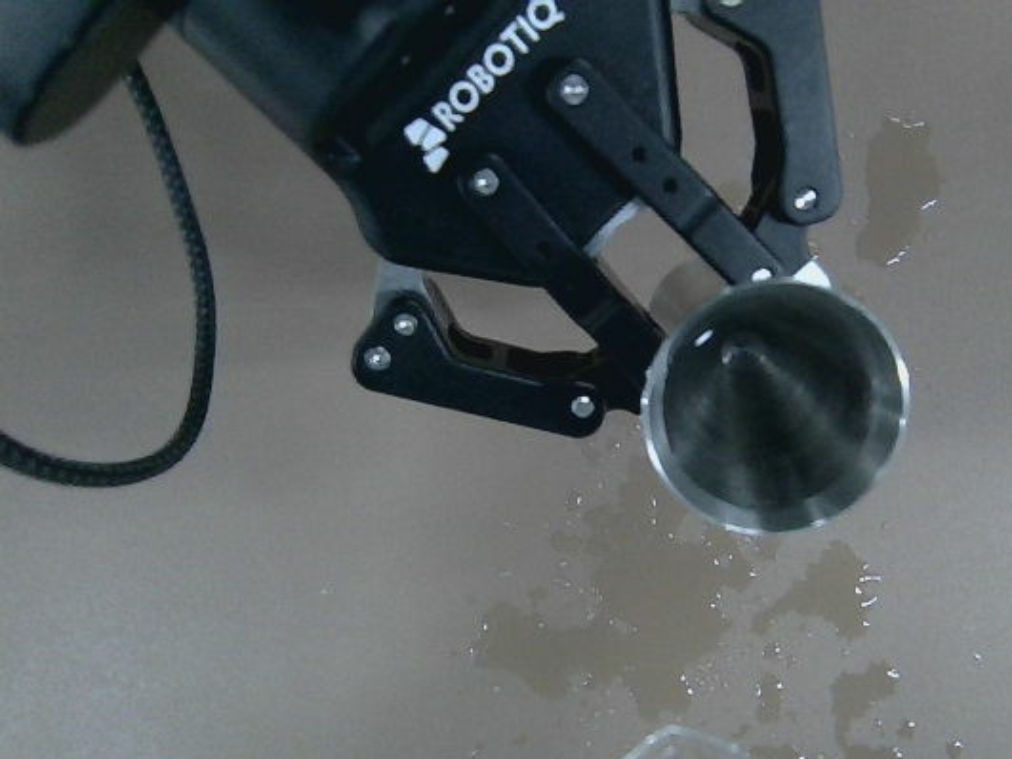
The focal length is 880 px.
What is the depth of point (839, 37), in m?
0.37
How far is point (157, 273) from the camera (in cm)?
37.6
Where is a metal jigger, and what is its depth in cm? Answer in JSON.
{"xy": [776, 395], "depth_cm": 18.7}
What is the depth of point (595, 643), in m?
0.39
